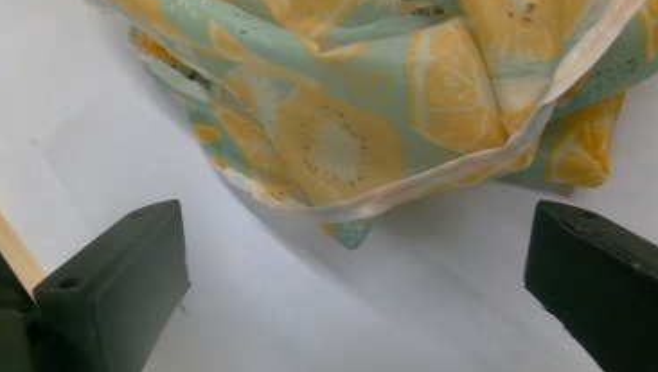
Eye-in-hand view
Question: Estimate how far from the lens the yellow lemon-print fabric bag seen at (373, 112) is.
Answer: 108 millimeters.

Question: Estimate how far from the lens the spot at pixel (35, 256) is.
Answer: 192 millimeters.

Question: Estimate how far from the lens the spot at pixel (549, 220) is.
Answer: 87 millimeters.

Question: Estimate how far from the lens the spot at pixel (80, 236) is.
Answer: 191 millimeters.

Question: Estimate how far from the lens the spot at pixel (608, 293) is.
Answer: 72 millimeters.

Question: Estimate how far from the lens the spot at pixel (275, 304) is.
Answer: 167 millimeters.

